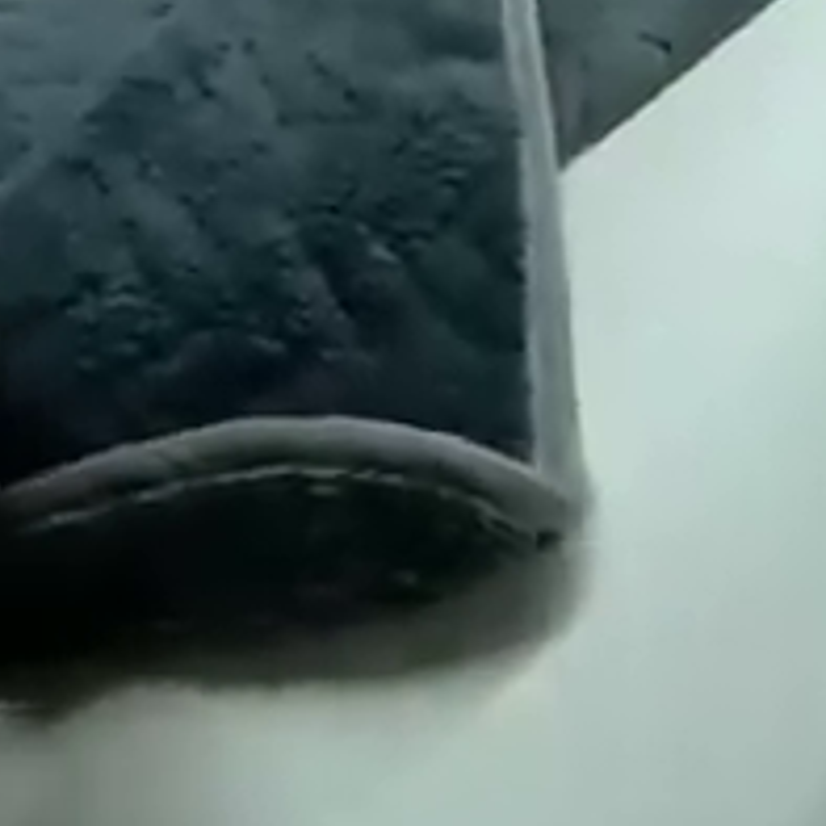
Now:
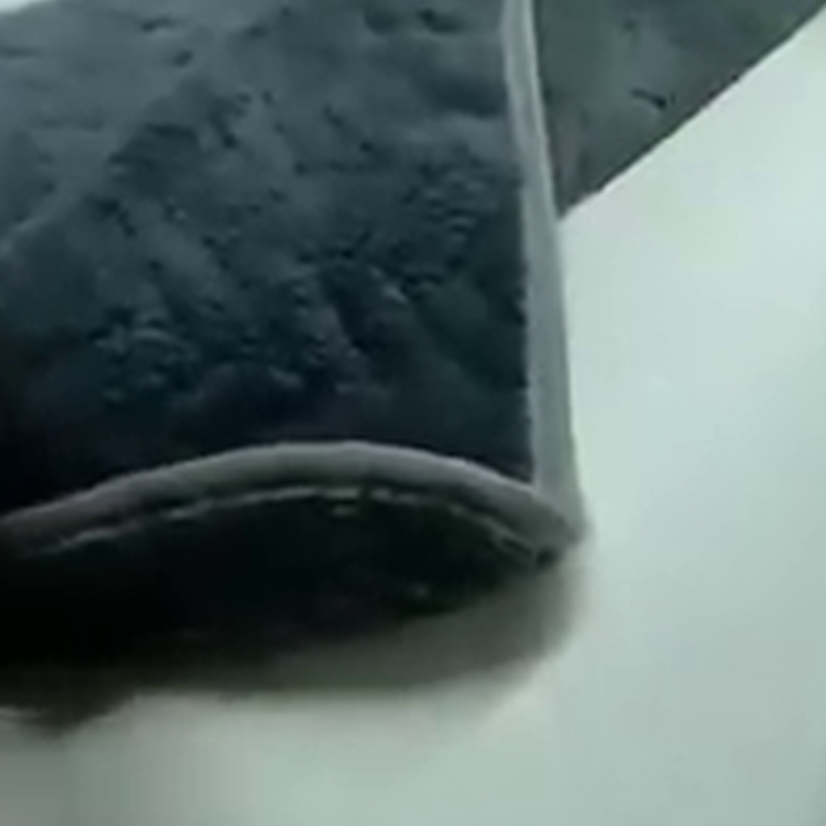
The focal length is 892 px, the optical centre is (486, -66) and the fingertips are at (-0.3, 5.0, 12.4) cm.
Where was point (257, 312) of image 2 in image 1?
[236, 274]
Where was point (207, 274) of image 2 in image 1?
[183, 234]
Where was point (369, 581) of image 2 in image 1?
[354, 569]
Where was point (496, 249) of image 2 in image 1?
[493, 202]
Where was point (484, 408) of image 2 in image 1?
[479, 373]
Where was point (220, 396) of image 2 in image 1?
[196, 364]
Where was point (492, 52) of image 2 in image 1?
out of view
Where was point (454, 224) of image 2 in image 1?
[446, 176]
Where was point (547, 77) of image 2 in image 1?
[546, 22]
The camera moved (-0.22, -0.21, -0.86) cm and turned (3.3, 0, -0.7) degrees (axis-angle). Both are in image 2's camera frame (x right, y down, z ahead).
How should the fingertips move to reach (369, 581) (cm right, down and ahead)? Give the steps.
Match in image 1: (354, 569)
Lens distortion: too large to triangulate
Depth by eye ≈ 10.8 cm
Right of the camera ≈ -1.8 cm
Down from the camera ≈ 9.8 cm
Offset = (right, down, depth) − fingertips = (-1.8, 9.8, 10.8) − (-0.3, 5.0, 12.4) = (-1.5, 4.8, -1.6) cm
Is that point where the fingertips would close? no
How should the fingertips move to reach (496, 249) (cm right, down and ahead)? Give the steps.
Match in image 1: (493, 202)
Lens distortion: too large to triangulate
Depth by eye ≈ 18.0 cm
Right of the camera ≈ 0.2 cm
Down from the camera ≈ 6.6 cm
Offset = (right, down, depth) − fingertips = (0.2, 6.6, 18.0) − (-0.3, 5.0, 12.4) = (0.5, 1.6, 5.6) cm
Is that point where the fingertips would close? no
